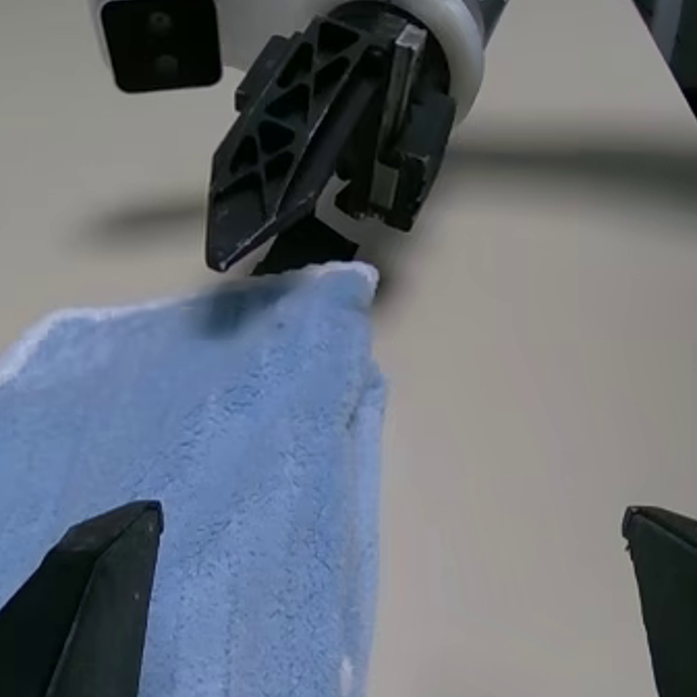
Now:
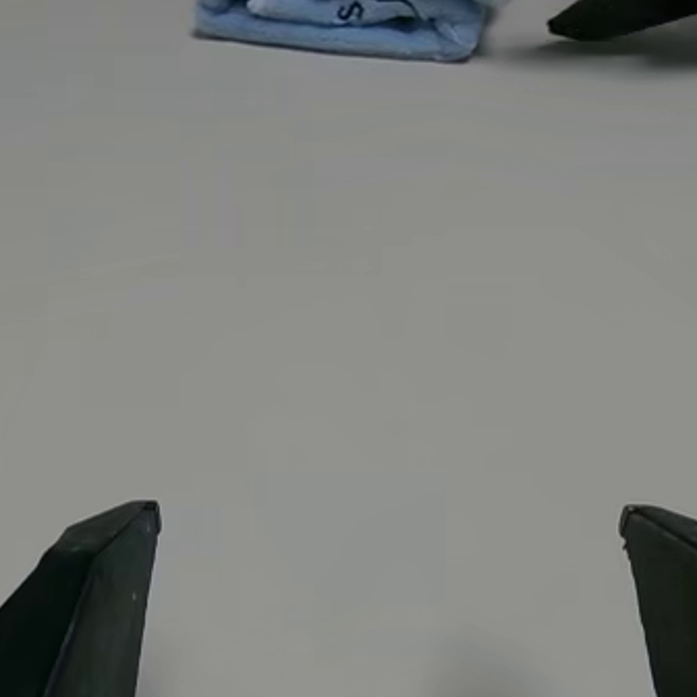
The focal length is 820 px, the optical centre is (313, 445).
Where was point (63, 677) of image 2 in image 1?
on the gripper
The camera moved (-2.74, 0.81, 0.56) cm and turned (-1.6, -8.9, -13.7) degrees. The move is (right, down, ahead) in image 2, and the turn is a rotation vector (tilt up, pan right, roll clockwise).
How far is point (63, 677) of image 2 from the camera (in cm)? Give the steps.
In image 1: it moves with the camera, so can't triangulate
Depth ≈ 7.8 cm
